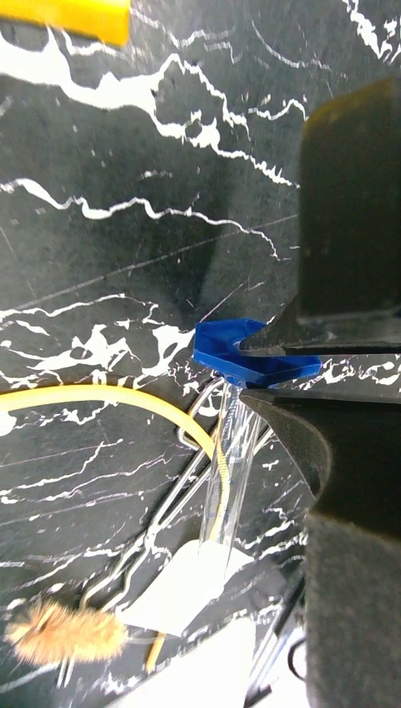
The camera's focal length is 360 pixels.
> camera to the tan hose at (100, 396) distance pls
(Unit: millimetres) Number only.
166
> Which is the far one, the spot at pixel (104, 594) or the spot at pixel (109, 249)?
spot at pixel (104, 594)
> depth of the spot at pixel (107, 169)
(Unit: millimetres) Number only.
128
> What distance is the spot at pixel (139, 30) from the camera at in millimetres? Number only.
114
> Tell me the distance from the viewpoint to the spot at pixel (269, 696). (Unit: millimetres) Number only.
617
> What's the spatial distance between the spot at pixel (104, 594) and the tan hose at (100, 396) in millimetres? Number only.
171
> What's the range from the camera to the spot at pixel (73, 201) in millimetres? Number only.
127
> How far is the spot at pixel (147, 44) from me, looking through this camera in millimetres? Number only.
117
